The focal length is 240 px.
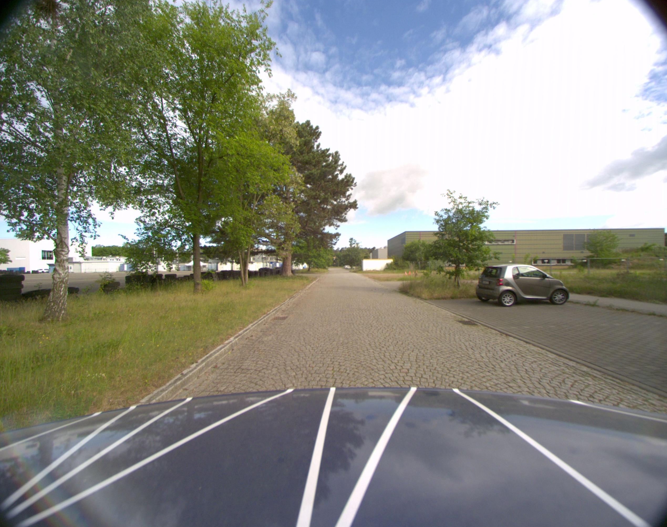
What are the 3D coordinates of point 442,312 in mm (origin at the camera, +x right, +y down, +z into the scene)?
(4078, 1843, 8900)

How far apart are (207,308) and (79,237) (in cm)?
478

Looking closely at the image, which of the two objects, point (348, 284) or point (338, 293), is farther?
point (348, 284)

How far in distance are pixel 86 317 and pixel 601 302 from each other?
55.9 feet

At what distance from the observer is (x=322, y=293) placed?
47.8 ft

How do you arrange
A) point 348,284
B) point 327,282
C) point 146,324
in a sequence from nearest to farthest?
point 146,324
point 348,284
point 327,282

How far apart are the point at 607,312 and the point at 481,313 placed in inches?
148

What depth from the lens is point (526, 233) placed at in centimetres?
6332

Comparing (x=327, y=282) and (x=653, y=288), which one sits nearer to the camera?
(x=653, y=288)

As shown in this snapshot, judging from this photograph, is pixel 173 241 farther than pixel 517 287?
Yes

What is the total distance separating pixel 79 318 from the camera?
6002 mm

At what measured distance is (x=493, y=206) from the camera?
11.8 meters

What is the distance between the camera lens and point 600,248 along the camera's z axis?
46.4m

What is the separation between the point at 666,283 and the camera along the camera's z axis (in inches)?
406

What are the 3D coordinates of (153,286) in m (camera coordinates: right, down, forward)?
(-8.97, 1.15, 11.87)

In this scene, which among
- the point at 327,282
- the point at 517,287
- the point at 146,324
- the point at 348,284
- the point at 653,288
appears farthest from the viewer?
the point at 327,282

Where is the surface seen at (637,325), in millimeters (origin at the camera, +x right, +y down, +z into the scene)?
(8011, 1649, 6264)

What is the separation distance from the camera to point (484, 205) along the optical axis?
1181 cm

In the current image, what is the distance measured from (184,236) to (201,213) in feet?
4.02

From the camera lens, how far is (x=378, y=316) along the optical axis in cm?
778

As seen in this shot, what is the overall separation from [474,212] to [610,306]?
6162 mm

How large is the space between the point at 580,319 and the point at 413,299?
606 cm

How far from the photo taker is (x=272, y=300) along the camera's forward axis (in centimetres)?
1020
